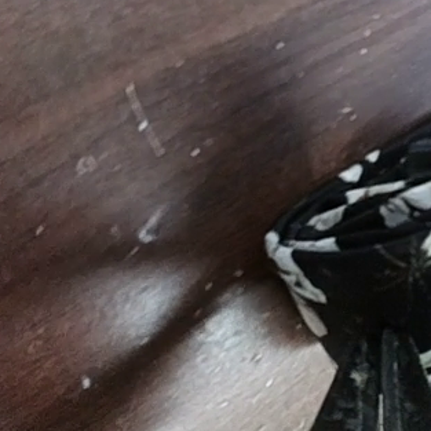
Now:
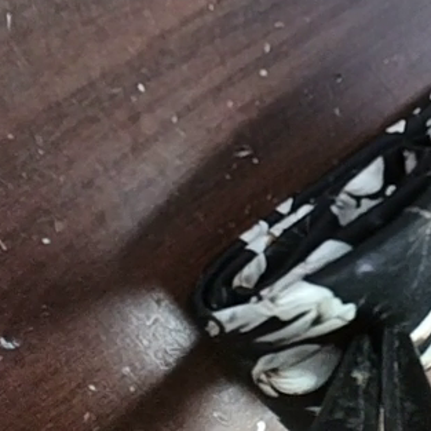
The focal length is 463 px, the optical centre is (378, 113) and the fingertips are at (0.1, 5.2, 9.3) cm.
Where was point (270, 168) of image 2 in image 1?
[364, 125]
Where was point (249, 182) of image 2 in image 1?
[348, 132]
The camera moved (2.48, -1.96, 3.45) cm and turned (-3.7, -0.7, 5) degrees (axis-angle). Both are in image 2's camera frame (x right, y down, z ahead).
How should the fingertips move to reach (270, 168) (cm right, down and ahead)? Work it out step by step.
In image 1: (364, 125)
Lens distortion: small
Corrected for the turn = (364, 125) rotated by (3.7, 0.7, -5) degrees = (369, 96)
Disparity in x = 369 - 270 = 99 px
Pixels from centre = 369 - 378 = -9 px
Depth = (focal length * move right - pixels from centre * move ahead) / disparity = (463 * 2.48 - (-9) * 3.45) / 99 = (1148.24 - (-31.05)) / 99 = 1179.29 / 99 = 11.9 cm
Right of the camera = (x - centre x) * depth / focal length = (270 - 378) * 11.9 / 463 = -2.8 cm
Down from the camera = (y - centre y) * depth / focal length = (168 - 113) * 11.9 / 463 = 1.4 cm
Offset = (right, down, depth) - fingertips = (-2.8, 1.4, 11.9) - (0.1, 5.2, 9.3) = (-2.9, -3.8, 2.6) cm
Between the fingers? no
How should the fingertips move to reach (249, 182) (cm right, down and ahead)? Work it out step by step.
In image 1: (348, 132)
Lens distortion: small
Corrected for the turn = (348, 132) rotated by (3.7, 0.7, -5) degrees = (354, 104)
Disparity in x = 354 - 249 = 105 px
Pixels from centre = 354 - 378 = -24 px
Depth = (focal length * move right - pixels from centre * move ahead) / disparity = (463 * 2.48 - (-24) * 3.45) / 105 = (1148.24 - (-82.8)) / 105 = 1231.04 / 105 = 11.7 cm
Right of the camera = (x - centre x) * depth / focal length = (249 - 378) * 11.7 / 463 = -3.3 cm
Down from the camera = (y - centre y) * depth / focal length = (182 - 113) * 11.7 / 463 = 1.7 cm
Offset = (right, down, depth) - fingertips = (-3.3, 1.7, 11.7) - (0.1, 5.2, 9.3) = (-3.4, -3.5, 2.4) cm
Between the fingers? no
